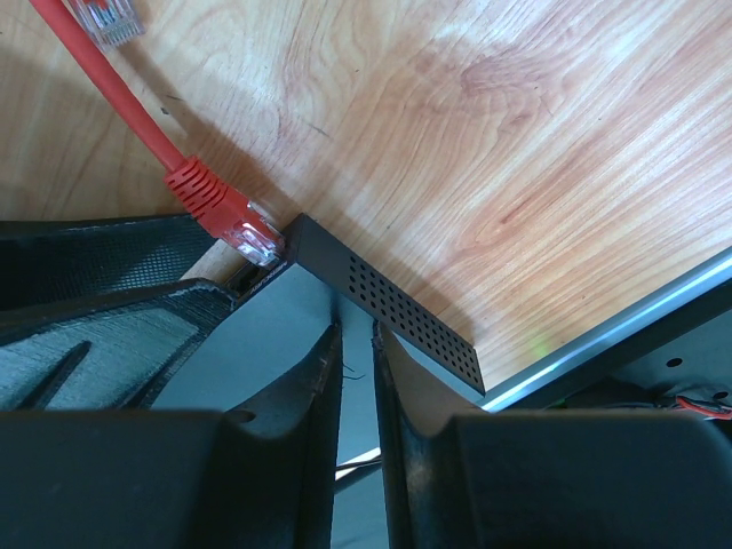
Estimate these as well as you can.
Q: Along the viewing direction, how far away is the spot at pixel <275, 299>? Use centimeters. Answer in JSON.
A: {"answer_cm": 13.9}
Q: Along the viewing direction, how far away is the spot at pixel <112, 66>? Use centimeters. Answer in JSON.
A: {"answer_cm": 10.9}
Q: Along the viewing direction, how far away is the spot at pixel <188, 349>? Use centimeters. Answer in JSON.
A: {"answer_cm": 12.4}
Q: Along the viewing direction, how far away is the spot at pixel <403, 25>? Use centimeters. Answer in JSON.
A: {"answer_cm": 11.1}
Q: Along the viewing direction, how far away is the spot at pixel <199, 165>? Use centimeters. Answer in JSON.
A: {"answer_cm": 12.2}
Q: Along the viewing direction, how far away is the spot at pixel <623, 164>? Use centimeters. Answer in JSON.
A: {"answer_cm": 13.6}
